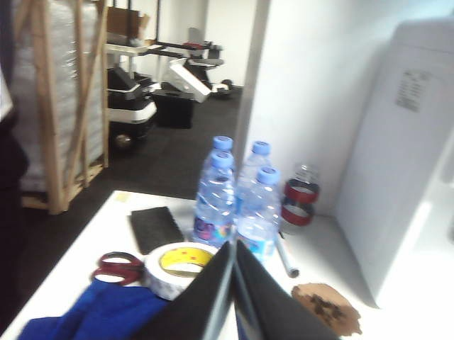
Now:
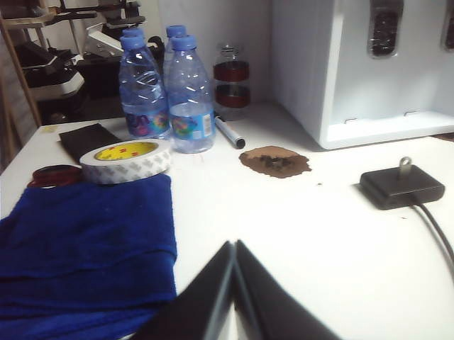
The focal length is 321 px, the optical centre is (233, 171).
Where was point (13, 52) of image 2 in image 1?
[104, 75]
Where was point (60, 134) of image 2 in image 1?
[132, 211]
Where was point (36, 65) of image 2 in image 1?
[119, 89]
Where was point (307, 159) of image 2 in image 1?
[359, 315]
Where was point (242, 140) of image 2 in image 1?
[297, 271]
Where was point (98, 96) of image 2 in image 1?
[163, 125]
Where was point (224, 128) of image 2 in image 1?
[282, 249]
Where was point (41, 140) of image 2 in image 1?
[113, 209]
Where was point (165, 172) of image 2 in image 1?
hidden
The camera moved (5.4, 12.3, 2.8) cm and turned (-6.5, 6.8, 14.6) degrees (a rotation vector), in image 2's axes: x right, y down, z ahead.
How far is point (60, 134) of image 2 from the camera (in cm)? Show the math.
Same point in image 1: (132, 211)
Lens distortion: small
With the camera's turn undone = (132, 211) rotated by (6.5, -6.8, -14.6) degrees = (100, 205)
Parallax in y = 205 - 134 = 71 px
Pixels from centre = 205 - 171 = 34 px
Depth = (focal length * move down - pixels from centre * move ahead) / parallax = (321 * 12.3 - 34 * 2.8) / 71 = (3948.3 - 95.2) / 71 = 3853.1 / 71 = 54.3 cm
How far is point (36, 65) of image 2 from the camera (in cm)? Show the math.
Same point in image 1: (119, 89)
Lens distortion: small
With the camera's turn undone = (119, 89) rotated by (6.5, -6.8, -14.6) degrees = (46, 83)
Parallax in y = 83 - 65 = 18 px
Pixels from centre = 83 - 171 = -88 px
Depth = (focal length * move down - pixels from centre * move ahead) / parallax = (321 * 12.3 - (-88) * 2.8) / 18 = (3948.3 - (-246.4)) / 18 = 4194.7 / 18 = 233.0 cm
